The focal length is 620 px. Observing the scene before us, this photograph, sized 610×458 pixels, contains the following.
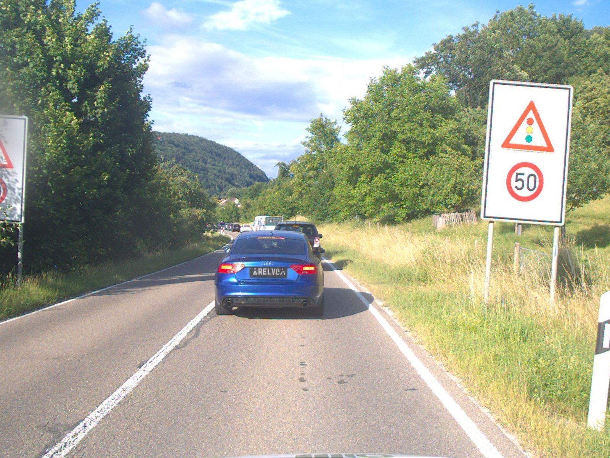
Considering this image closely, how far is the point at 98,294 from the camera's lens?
43.5ft

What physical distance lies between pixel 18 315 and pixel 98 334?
2.55 meters

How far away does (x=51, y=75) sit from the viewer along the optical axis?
56.7ft

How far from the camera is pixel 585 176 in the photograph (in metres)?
19.2

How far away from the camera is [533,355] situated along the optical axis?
6727 millimetres

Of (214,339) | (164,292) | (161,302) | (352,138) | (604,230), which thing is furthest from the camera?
(352,138)

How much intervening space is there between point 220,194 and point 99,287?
40.7m

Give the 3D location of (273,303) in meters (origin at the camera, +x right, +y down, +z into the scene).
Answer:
(-0.48, 1.08, 9.35)

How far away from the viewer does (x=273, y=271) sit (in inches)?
383

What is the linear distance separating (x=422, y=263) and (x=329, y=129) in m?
60.0

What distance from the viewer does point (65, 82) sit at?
1728 cm

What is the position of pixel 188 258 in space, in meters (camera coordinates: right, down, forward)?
(-5.02, 1.20, 26.70)

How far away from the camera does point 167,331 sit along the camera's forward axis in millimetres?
8731

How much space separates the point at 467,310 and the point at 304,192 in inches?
2734

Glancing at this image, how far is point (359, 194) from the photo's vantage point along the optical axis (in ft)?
153

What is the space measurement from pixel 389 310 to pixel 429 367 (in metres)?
4.63

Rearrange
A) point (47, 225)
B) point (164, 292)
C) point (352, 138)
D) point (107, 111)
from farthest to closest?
point (352, 138)
point (107, 111)
point (47, 225)
point (164, 292)

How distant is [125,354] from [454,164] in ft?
106

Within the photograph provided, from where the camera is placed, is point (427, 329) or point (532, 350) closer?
point (532, 350)

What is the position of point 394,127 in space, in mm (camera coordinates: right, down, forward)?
(6656, -7149, 45492)

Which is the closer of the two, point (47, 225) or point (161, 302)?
point (161, 302)

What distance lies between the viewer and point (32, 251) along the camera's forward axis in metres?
15.6

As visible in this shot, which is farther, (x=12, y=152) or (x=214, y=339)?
(x=12, y=152)
